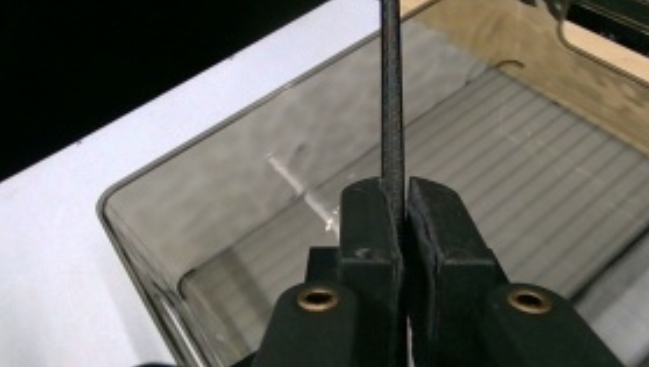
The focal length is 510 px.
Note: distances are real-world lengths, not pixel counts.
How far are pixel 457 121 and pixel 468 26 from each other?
57 millimetres

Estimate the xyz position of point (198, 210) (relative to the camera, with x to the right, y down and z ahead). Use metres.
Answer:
(-0.062, 0.013, 0.254)

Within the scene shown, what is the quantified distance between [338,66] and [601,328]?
0.565 feet

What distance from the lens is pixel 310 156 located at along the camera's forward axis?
0.916 ft

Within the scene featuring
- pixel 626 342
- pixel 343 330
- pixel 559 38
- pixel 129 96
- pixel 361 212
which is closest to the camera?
pixel 343 330

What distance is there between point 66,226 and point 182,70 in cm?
27.6

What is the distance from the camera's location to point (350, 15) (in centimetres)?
39.5

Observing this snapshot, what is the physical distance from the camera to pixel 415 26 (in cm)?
27.3

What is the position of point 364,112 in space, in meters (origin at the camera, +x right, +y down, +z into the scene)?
(0.022, -0.040, 0.284)

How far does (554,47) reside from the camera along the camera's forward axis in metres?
0.299

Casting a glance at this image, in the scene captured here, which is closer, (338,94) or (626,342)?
(626,342)

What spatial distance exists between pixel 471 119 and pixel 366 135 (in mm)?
66

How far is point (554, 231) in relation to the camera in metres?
0.249

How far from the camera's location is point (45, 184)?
341mm

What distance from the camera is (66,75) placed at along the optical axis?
1.568 ft

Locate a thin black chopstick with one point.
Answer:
[389, 77]

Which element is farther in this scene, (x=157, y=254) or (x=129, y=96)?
(x=129, y=96)

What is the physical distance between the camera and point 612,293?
22.5cm
